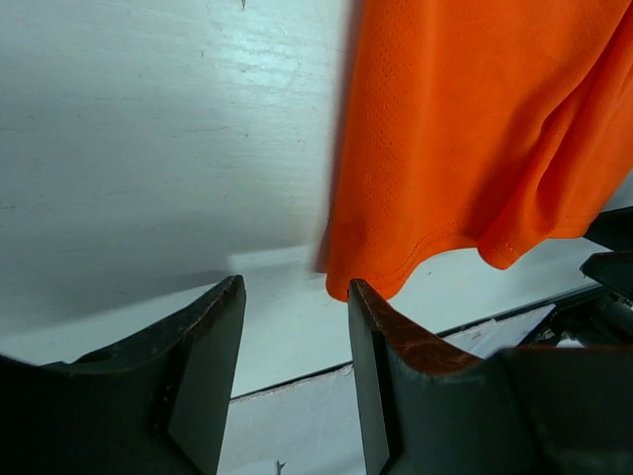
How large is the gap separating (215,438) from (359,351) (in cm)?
4.7

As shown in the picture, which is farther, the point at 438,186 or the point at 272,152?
the point at 438,186

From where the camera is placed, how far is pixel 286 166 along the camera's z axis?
134 mm

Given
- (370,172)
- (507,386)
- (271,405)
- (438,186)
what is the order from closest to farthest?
(507,386)
(370,172)
(438,186)
(271,405)

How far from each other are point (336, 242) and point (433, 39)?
7.9cm

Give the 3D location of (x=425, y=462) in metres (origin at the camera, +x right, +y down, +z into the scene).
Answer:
(0.017, 0.035, 0.062)

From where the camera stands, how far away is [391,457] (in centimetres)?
7.6

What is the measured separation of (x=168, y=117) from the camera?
106 mm

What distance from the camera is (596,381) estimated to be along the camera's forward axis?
1.35 inches

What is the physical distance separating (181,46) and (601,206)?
27.6cm

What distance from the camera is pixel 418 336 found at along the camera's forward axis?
91 millimetres

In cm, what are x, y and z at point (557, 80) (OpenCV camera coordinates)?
(9.8, -6.4, 16.3)

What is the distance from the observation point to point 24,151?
0.311ft

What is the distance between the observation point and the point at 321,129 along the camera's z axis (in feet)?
0.43

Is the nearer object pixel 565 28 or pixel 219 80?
pixel 219 80

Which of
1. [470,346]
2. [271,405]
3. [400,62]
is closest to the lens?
[400,62]

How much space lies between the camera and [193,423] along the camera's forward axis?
0.296 ft

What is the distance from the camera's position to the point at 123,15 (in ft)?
0.29

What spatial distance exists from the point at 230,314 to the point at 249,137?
0.183 feet

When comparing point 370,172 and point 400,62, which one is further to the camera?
point 370,172

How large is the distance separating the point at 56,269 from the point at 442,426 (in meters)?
0.12

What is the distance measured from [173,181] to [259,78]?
0.04 m

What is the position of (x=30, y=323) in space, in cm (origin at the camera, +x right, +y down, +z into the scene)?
(-9.1, 2.7, 12.6)
